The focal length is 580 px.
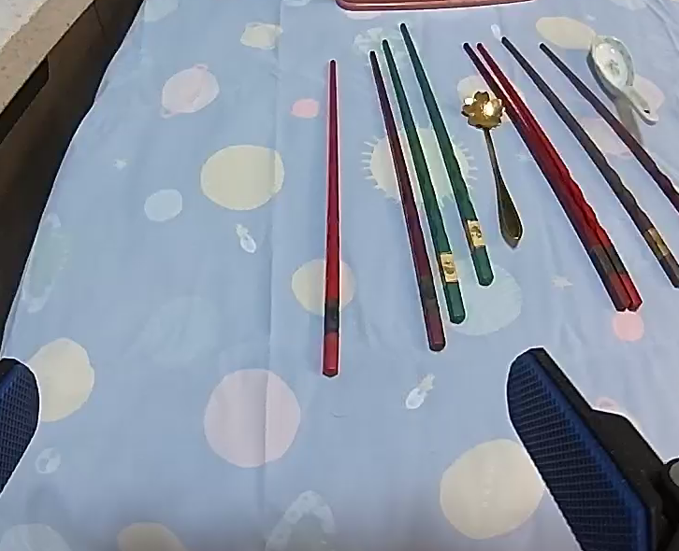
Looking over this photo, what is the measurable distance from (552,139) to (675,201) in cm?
9.5

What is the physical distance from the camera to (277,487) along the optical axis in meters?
0.247

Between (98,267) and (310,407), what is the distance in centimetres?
14.8

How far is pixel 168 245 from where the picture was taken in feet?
1.050

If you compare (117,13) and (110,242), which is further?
(117,13)

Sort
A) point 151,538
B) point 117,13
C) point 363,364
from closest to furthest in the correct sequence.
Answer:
point 151,538 < point 363,364 < point 117,13

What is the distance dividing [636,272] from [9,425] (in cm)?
31.6

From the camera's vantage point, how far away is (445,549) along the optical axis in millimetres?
236

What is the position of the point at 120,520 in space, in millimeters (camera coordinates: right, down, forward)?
(-98, 120, 241)

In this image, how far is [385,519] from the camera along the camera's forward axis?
240 mm

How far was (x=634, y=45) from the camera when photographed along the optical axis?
0.420 metres

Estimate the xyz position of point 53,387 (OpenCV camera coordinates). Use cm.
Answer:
(-14.6, 6.3, 27.1)

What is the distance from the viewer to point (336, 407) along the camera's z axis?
26.9 centimetres

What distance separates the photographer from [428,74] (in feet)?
1.304

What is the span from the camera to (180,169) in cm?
35.0

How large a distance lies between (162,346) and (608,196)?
0.278m

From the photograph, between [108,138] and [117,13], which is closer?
[108,138]

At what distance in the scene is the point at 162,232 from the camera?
12.77 inches

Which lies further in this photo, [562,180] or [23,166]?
[23,166]

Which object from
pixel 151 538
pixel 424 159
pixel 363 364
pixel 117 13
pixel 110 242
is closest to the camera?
pixel 151 538

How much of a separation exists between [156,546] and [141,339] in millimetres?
109

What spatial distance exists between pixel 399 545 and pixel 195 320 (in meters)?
0.153

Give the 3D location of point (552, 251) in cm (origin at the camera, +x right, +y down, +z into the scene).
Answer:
(12.1, -1.1, 31.3)
